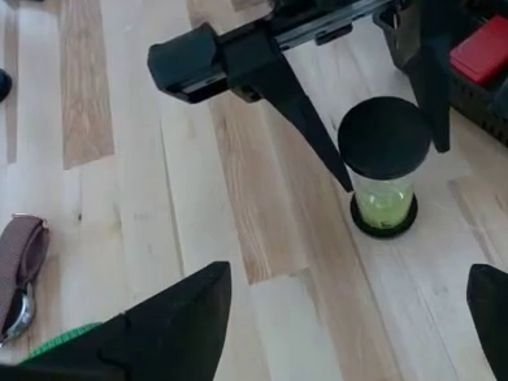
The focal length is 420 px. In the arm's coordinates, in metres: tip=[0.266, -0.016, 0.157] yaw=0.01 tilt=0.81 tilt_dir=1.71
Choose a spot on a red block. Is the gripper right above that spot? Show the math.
Red block: at (498, 44)
Where the gripper would land: (366, 355)
Gap right in the picture ~ 0.113 m
Gap up in the picture ~ 0.220 m
Picture right, in the arm's axes = (cos(yaw), sin(yaw)) = (cos(0.01), sin(0.01)) = (1.000, 0.010)
Picture up, in the arm's axes = (-sin(yaw), cos(yaw)) = (-0.010, 1.000)
Move = gap right * picture right + gap up * picture up = 0.113 * (1.000, 0.010) + 0.220 * (-0.010, 1.000) = (0.111, 0.221) m
Goal = tip + move = (0.266, -0.016) + (0.111, 0.221) = (0.377, 0.205) m
Distance to move = sqrt(0.111**2 + 0.221**2) = 0.247 m
Lined up (within 0.02 m)? 0.247 >= 0.02, so no
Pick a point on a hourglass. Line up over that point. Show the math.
Hourglass: at (385, 186)
Where the gripper would land: (366, 355)
Gap right in the picture ~ 0.016 m
Gap up in the picture ~ 0.073 m
Picture right, in the arm's axes = (cos(yaw), sin(yaw)) = (cos(0.01), sin(0.01)) = (1.000, 0.010)
Picture up, in the arm's axes = (-sin(yaw), cos(yaw)) = (-0.010, 1.000)
Move = gap right * picture right + gap up * picture up = 0.016 * (1.000, 0.010) + 0.073 * (-0.010, 1.000) = (0.015, 0.073) m
Goal = tip + move = (0.266, -0.016) + (0.015, 0.073) = (0.281, 0.057) m
Distance to move = sqrt(0.015**2 + 0.073**2) = 0.075 m
Lined up already (within 0.02 m)? 0.075 >= 0.02, so no
